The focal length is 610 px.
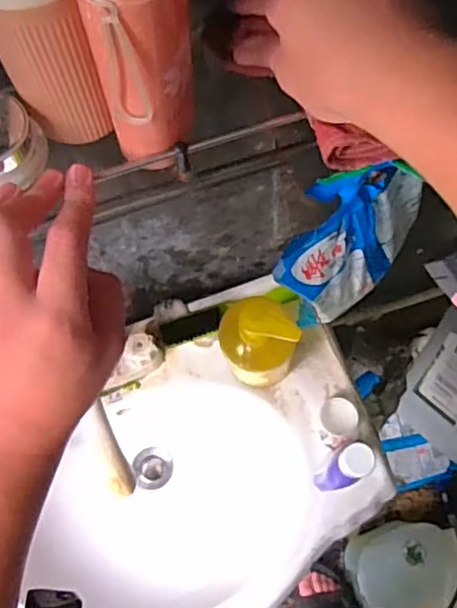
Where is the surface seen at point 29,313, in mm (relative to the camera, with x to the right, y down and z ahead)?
(-106, 5, 329)

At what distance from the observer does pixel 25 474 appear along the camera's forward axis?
34.8 centimetres

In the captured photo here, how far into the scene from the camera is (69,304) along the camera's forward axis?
0.332 m

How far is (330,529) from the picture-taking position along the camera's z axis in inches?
29.60

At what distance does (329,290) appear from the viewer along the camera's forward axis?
598 millimetres

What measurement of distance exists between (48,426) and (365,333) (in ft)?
3.047

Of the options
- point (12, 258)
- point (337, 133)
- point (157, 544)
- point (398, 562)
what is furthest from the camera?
point (398, 562)

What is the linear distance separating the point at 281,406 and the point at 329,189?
379 mm

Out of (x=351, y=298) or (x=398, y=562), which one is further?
(x=398, y=562)

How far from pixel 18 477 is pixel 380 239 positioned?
16.55 inches

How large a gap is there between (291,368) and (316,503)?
17.2 centimetres

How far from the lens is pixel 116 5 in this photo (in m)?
0.256

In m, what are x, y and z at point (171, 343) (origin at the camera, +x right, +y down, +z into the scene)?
(-0.076, 0.052, 0.821)

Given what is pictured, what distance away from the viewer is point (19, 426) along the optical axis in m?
0.341

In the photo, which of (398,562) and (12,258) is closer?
(12,258)

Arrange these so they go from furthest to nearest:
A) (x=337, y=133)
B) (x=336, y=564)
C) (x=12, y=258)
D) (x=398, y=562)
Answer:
(x=336, y=564) > (x=398, y=562) > (x=337, y=133) > (x=12, y=258)

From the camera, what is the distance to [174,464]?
2.975 feet

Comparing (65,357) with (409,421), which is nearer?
(65,357)

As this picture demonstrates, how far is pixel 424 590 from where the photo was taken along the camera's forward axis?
1065mm

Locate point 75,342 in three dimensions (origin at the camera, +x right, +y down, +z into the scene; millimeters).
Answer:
(-84, 21, 337)

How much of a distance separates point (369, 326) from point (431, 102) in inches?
37.70

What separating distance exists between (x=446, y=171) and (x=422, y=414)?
1.197 metres

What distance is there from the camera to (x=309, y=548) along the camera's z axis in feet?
2.460
